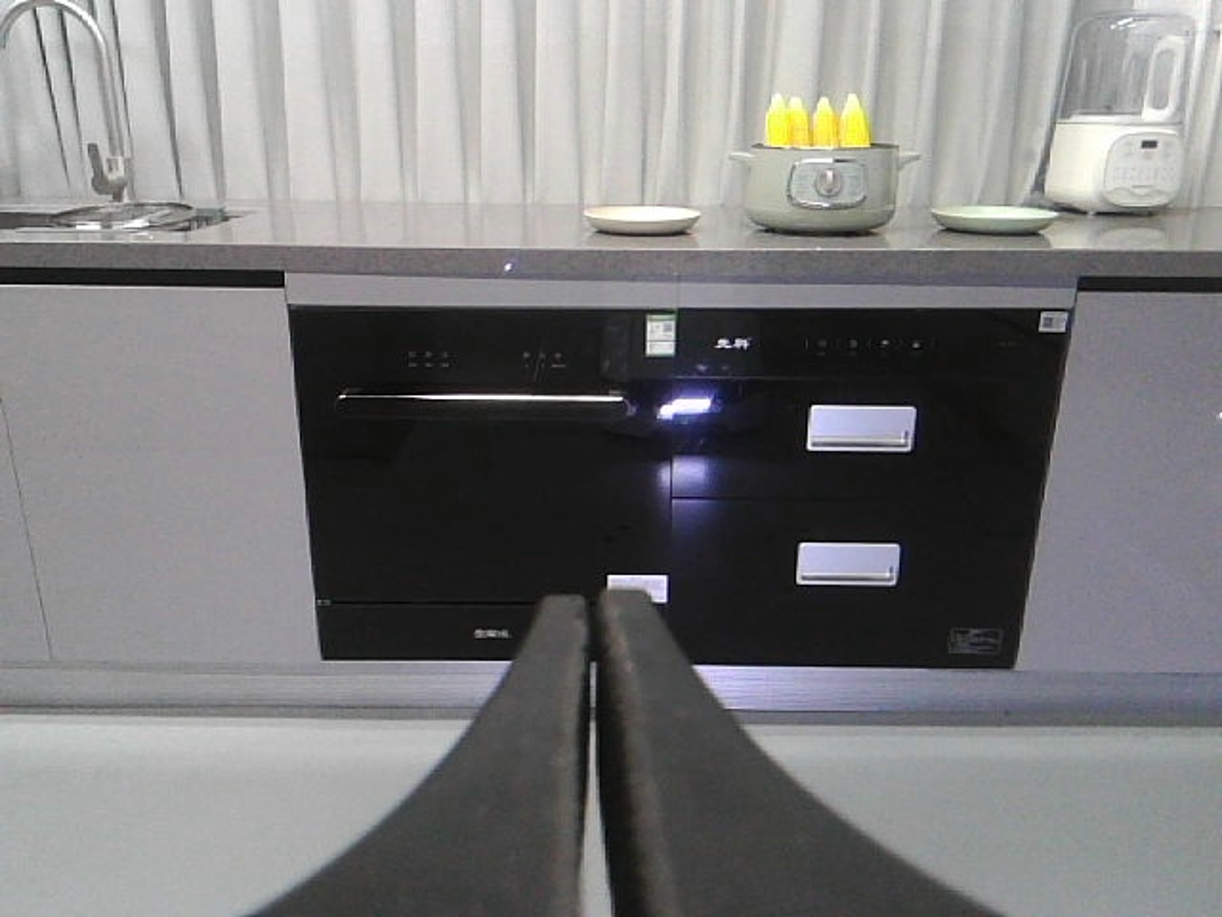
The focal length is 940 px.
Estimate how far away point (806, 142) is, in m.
1.606
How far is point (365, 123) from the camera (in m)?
1.940
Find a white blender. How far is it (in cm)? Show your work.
Location: (1117, 134)
Edges: (1060, 107), (1181, 116)
Apparent size = √((1181 − 1060)² + (116 − 107)²) = 121 px
Physical size ≈ 22.1 cm
Depth = focal length × physical size / apparent size = 940 × 22.1 / 121 = 171.7 cm
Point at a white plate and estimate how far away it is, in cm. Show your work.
Location: (625, 220)
Edges: (589, 220), (695, 220)
Apparent size = 695 − 589 = 106 px
Physical size ≈ 17.2 cm
Depth = focal length × physical size / apparent size = 940 × 17.2 / 106 = 152.5 cm
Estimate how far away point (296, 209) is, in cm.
183.7
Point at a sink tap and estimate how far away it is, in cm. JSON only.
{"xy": [111, 172], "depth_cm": 181.4}
